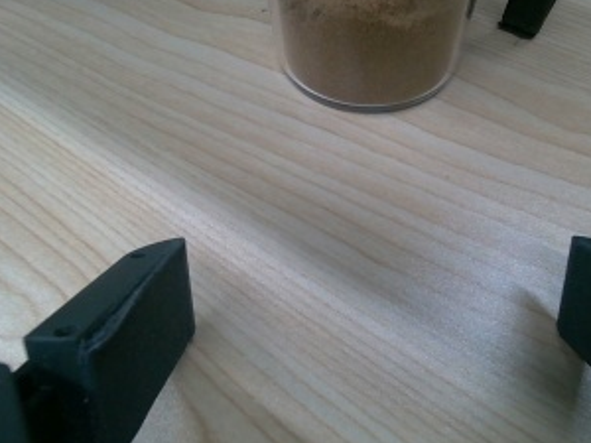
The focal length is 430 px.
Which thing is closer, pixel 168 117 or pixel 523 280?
pixel 523 280

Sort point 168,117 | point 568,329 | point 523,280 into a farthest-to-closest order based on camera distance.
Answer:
point 168,117, point 523,280, point 568,329

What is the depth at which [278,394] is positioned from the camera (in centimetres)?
11.6

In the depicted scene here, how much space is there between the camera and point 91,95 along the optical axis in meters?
0.188

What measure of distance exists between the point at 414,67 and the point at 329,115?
0.037 metres

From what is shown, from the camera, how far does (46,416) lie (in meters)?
0.062

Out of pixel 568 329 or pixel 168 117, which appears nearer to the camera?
pixel 568 329

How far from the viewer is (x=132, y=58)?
0.199 m

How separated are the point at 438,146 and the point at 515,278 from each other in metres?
0.057

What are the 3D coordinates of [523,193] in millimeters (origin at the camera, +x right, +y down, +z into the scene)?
(80, -10, 143)

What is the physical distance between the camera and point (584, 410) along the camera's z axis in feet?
0.348

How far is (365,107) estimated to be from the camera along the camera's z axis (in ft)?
0.555

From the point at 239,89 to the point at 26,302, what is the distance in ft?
0.358

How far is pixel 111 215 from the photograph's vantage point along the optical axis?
15.4 cm

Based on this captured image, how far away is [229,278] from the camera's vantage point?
0.447 feet

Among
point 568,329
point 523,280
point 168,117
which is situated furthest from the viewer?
point 168,117

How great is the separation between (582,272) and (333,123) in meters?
0.107

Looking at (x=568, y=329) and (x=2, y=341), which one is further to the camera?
(x=2, y=341)

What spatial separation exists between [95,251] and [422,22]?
0.131 meters

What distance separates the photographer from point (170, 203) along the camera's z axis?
15.5cm

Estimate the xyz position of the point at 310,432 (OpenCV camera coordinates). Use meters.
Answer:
(0.004, 0.055, 0.110)

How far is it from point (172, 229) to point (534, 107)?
145 mm

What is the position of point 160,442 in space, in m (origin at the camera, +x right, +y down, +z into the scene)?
(-0.030, 0.049, 0.097)
